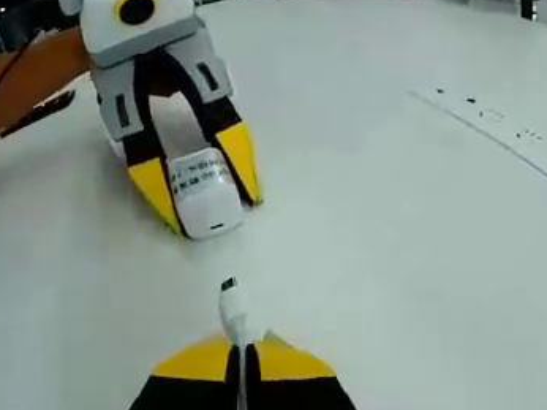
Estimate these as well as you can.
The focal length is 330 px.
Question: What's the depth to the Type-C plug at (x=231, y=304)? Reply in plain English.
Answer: 143 millimeters from the camera.

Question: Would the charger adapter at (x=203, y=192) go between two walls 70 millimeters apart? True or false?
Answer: True

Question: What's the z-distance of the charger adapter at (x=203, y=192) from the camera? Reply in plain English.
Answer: That's 179 millimeters.

